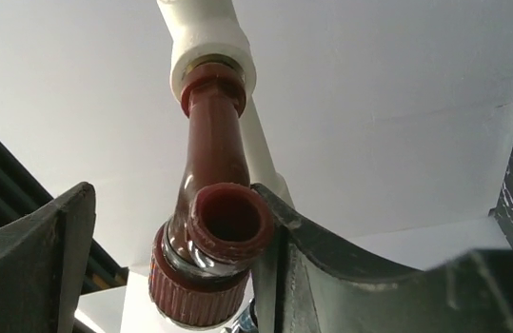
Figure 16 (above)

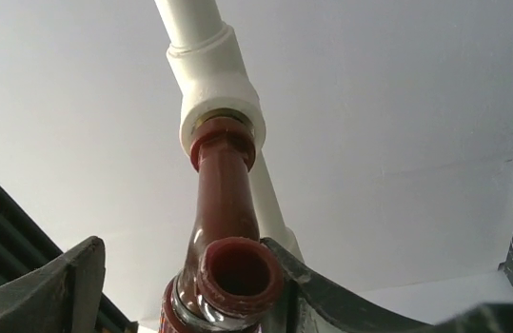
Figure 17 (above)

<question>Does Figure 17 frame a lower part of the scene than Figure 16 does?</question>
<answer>No.</answer>
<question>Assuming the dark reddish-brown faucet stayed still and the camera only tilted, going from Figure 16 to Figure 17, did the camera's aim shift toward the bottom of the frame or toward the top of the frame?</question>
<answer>Toward the top of the frame.</answer>
